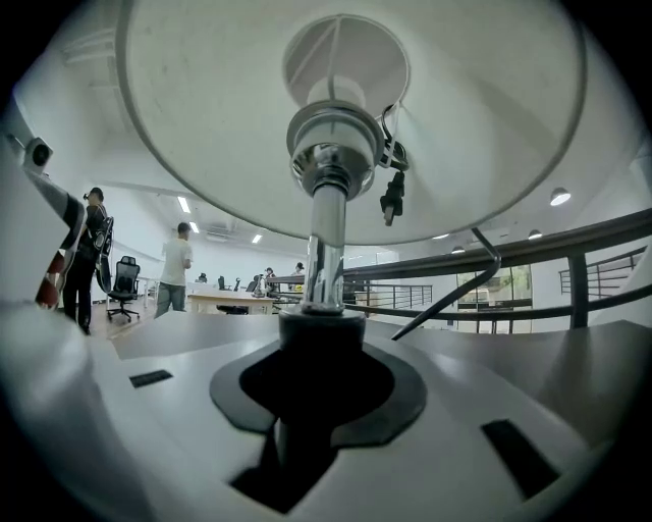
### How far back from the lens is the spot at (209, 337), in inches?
12.5 inches

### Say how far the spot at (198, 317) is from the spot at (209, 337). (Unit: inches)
10.0 inches

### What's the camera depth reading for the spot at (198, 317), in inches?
18.8 inches

